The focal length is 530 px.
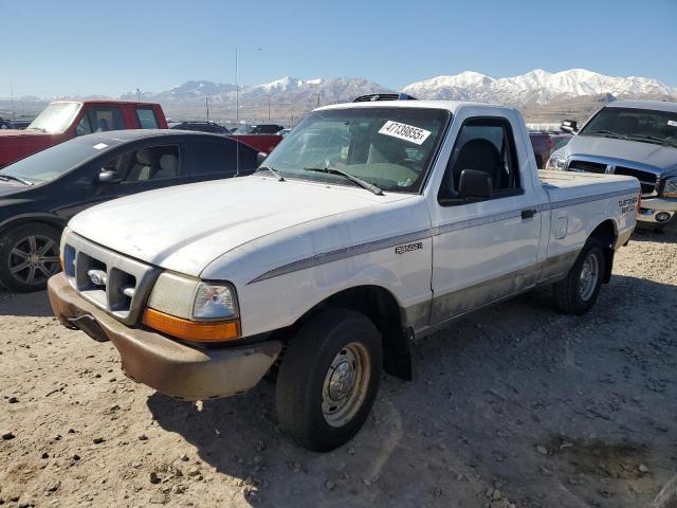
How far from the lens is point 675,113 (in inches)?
372

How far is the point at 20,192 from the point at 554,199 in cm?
506

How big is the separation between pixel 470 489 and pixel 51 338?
3.52m

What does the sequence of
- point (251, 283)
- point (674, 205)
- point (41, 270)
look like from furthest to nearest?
point (674, 205)
point (41, 270)
point (251, 283)

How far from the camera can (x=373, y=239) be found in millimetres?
2922

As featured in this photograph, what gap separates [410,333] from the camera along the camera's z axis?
3.31 metres

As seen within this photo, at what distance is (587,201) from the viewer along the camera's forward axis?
4.74 meters

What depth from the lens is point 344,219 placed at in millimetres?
2852

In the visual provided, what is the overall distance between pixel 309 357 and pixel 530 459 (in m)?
1.43

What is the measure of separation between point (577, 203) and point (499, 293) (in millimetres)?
1235

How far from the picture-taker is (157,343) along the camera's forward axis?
2.50 m

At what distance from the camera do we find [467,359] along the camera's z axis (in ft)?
13.9

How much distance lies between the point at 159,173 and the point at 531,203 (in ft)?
13.8

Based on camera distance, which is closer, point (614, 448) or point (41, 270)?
point (614, 448)

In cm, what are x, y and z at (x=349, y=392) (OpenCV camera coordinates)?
(6, 80, 310)

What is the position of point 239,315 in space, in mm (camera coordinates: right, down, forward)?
(-447, 280, 2412)

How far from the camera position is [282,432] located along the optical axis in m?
3.11

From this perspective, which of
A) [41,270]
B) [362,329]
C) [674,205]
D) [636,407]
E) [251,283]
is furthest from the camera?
[674,205]

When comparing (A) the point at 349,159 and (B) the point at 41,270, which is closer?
(A) the point at 349,159

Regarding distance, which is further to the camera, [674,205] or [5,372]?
[674,205]

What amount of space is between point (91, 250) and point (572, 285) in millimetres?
4136

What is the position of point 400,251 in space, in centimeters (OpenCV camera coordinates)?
(35, -2, 306)

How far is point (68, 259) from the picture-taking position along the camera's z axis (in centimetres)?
323
